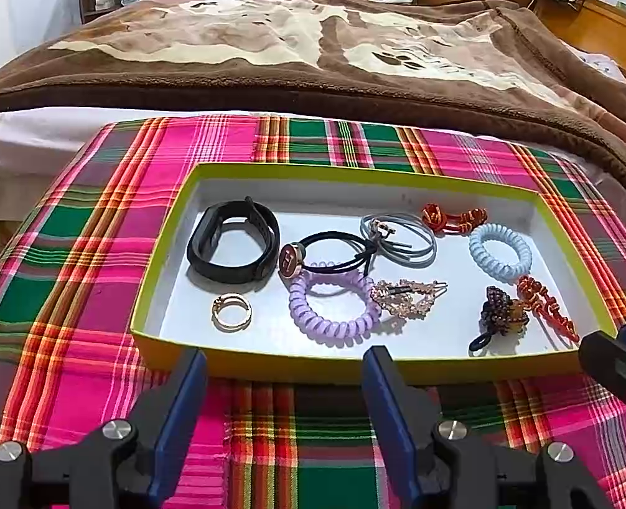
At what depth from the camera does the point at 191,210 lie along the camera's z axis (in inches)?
10.12

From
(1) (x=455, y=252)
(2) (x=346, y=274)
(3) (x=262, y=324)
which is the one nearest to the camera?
(3) (x=262, y=324)

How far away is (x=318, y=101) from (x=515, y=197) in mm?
314

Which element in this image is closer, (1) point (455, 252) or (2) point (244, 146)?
(1) point (455, 252)

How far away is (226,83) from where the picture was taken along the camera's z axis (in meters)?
0.489

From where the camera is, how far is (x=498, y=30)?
125.5 centimetres

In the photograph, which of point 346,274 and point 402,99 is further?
point 402,99

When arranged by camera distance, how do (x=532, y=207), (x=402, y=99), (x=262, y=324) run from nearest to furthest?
(x=262, y=324)
(x=532, y=207)
(x=402, y=99)

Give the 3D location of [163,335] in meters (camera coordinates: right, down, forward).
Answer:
(-0.082, 0.045, 0.197)

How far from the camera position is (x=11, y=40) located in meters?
1.149

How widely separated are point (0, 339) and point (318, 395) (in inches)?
7.66

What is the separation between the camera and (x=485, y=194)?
11.12 inches

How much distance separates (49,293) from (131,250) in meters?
0.065

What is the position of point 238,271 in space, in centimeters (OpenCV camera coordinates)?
(-4.3, 1.0, 21.8)

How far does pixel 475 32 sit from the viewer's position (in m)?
1.295

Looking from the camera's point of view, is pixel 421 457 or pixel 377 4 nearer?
pixel 421 457

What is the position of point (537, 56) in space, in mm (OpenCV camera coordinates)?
(837, -717, 1091)

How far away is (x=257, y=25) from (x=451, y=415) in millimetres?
1050

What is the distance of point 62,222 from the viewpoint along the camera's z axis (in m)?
0.252

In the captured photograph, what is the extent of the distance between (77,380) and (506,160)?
0.433 m

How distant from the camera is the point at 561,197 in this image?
0.340 metres

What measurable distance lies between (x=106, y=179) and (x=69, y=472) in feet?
0.960

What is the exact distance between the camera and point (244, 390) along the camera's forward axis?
18.1 centimetres
